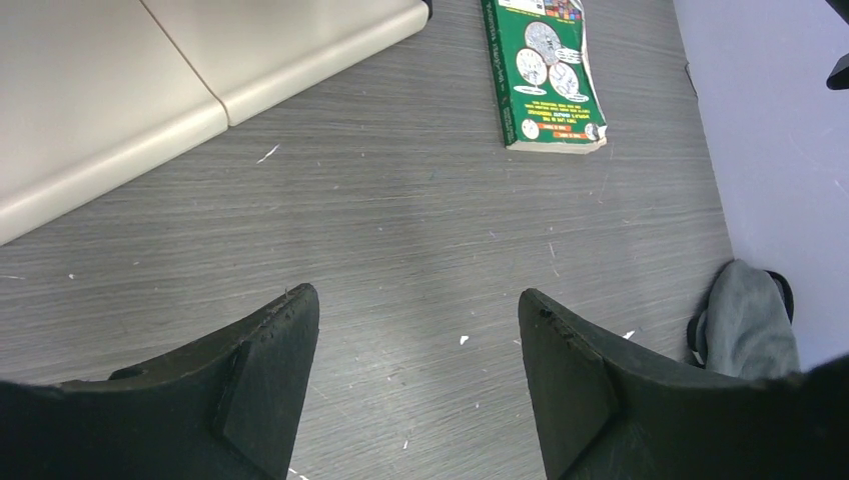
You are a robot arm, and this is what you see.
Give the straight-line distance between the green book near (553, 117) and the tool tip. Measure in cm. About 40.2 centimeters from the green book near (553, 117).
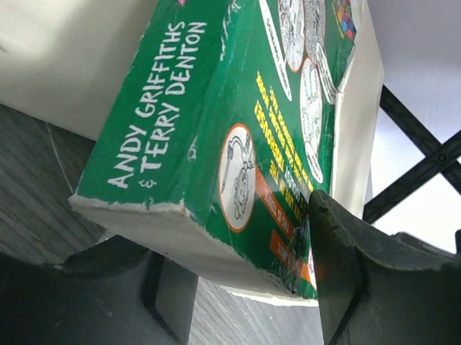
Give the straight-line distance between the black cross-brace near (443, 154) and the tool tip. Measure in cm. About 37.6 centimeters from the black cross-brace near (443, 154).
